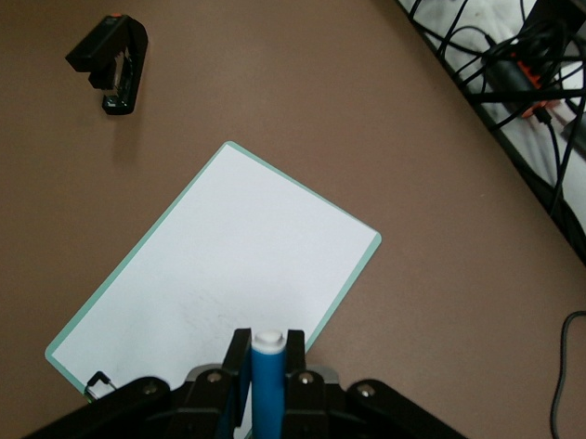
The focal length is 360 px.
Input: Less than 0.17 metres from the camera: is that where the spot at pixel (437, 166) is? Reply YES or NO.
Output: NO
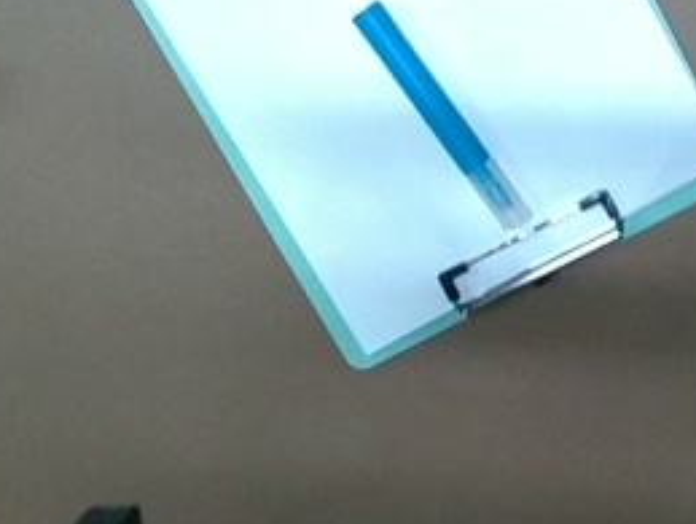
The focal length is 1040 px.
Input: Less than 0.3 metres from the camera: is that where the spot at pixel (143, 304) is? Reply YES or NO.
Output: NO
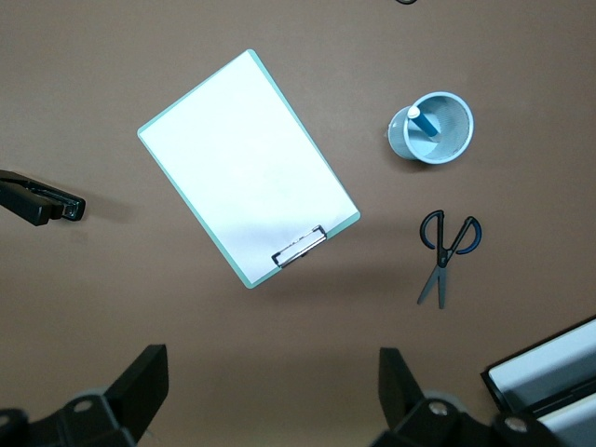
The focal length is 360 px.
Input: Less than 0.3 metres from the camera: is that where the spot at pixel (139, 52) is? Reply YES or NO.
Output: NO
